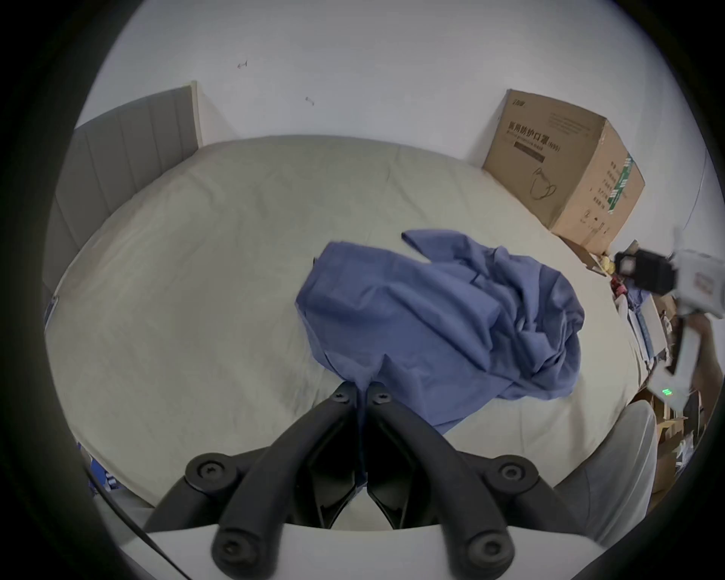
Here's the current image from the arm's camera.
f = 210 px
I'm checking: pixel <264, 244> further than 100 mm from the camera?
yep

Let me know the depth of pixel <340, 417>.
77 mm

How far from the camera would you say pixel <350, 178> is?
459 mm

Of the two, pixel <294, 221> and pixel <302, 398>, which one is farther back?
pixel <294, 221>

What depth does the camera see pixel <471, 226> at?
401 mm

